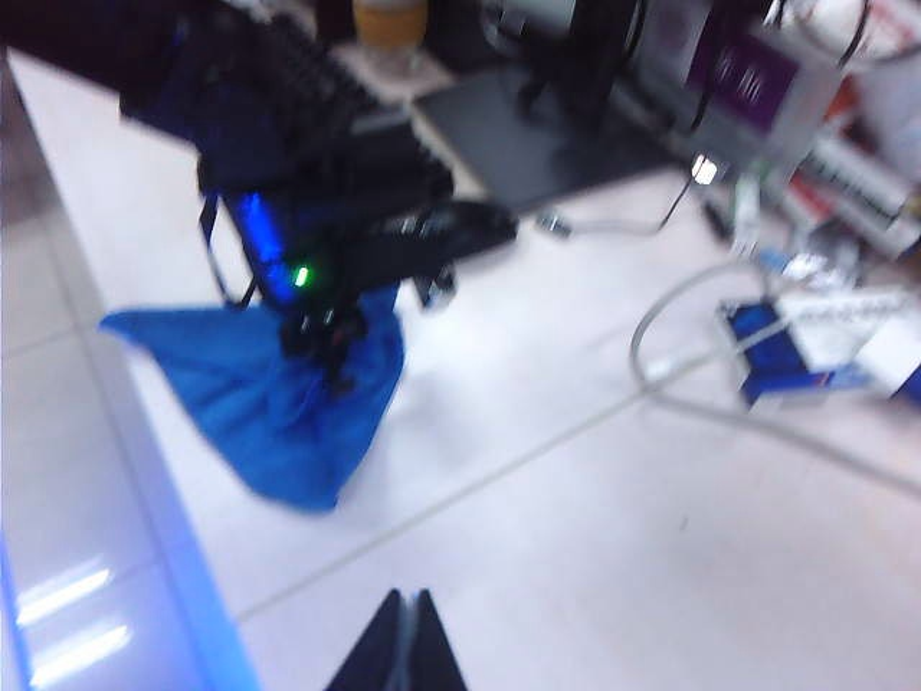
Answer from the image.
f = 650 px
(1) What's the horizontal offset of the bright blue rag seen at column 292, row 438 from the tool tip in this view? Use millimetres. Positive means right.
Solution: -124
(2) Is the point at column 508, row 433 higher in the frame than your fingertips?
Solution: yes
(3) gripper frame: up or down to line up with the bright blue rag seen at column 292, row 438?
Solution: down
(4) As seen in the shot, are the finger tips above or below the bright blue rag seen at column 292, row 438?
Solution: below
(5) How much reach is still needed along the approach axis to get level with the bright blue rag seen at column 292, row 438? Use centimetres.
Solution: 30.2
